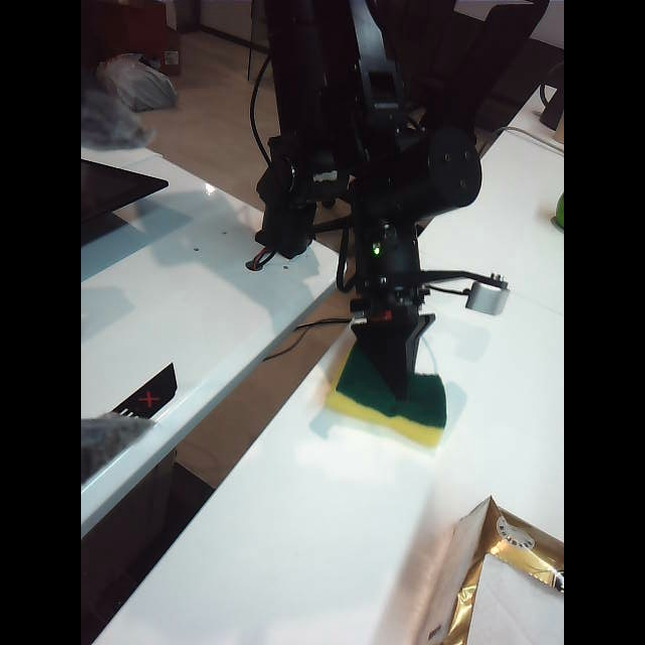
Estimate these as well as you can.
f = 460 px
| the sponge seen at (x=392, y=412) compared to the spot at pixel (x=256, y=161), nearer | the sponge seen at (x=392, y=412) |
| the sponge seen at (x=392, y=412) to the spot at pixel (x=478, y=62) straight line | 1467 mm |
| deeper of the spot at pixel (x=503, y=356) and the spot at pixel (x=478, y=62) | the spot at pixel (x=478, y=62) |
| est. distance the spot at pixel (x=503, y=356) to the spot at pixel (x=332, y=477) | 257 mm |
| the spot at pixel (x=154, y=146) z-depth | 2500 mm |
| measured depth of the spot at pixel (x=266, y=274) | 533 mm |
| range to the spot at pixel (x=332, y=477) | 360 mm |
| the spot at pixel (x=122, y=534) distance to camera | 791 mm |
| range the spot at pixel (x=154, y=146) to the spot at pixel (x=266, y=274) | 2333 mm |
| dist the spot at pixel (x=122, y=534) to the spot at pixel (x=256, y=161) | 2236 mm |
